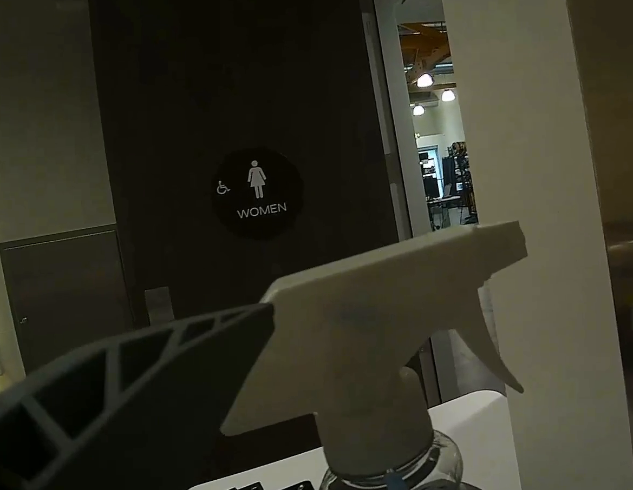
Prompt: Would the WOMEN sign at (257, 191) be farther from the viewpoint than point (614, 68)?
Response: yes

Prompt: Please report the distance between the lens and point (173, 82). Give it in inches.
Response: Roughly 68.8 inches from the viewpoint.

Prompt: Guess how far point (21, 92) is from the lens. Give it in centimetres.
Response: Looks like 185.9 centimetres.

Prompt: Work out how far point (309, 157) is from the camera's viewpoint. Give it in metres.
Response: Approximately 1.844 metres.

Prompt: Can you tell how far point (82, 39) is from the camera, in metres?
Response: The camera is 1.858 metres from point (82, 39).

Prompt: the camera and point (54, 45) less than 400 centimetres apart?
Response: yes

